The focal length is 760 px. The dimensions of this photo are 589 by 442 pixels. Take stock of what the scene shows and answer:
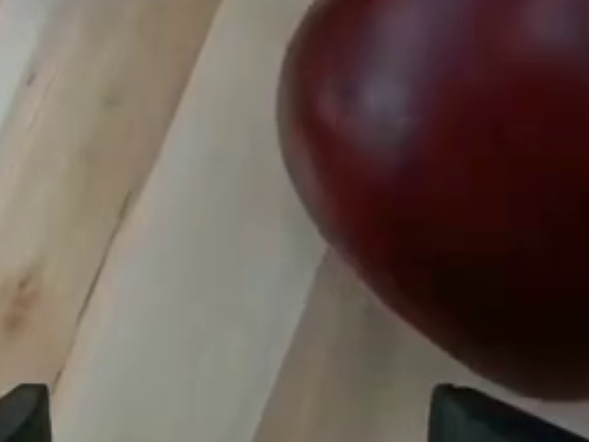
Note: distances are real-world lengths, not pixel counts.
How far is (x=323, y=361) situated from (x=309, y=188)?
0.165 feet

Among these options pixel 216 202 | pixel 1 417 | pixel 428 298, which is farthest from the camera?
pixel 216 202

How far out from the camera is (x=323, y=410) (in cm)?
15.3

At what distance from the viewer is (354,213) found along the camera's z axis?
111mm

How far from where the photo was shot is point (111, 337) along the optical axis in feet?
0.538

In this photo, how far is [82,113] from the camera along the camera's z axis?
7.08 inches

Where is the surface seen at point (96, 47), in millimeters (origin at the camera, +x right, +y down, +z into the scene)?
(-49, -42, 184)

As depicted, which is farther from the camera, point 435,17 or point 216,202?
point 216,202

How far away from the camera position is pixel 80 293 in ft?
0.551

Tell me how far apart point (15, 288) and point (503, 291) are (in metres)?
0.114

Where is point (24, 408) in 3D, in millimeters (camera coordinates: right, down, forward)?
(-34, 24, 90)

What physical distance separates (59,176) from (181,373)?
0.185ft

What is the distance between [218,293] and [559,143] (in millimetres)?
84

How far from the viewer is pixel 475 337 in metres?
0.110

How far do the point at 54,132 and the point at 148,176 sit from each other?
2.8 cm

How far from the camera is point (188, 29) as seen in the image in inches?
7.13

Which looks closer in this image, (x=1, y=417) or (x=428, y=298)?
(x=1, y=417)

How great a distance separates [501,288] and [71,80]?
12.1 centimetres

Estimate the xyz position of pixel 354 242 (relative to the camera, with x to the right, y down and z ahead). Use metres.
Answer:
(0.008, 0.003, 0.114)

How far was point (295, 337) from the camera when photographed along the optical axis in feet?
0.518

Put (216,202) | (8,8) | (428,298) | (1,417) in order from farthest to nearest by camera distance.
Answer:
(8,8) > (216,202) > (428,298) > (1,417)

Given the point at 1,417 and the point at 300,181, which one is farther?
the point at 300,181

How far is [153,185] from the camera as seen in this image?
0.565ft
